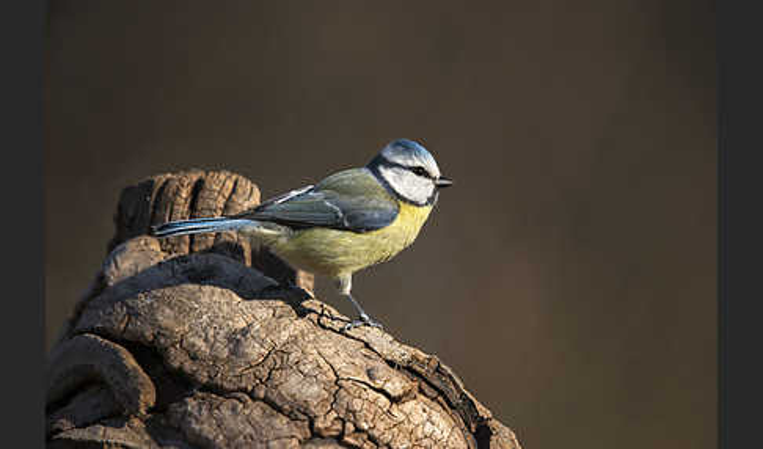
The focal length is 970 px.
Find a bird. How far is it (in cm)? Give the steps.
Location: (343, 217)
Opposite edges: (157, 236), (452, 182)
Apparent size = √((452 - 157)² + (236 - 182)²) = 300 px
Real size ≈ 11.5 cm
Depth = focal length × real size / apparent size = 970 × 11.5 / 300 = 37.2 cm
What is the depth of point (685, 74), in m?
0.381
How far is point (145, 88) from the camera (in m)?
0.410
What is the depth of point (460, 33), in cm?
39.2
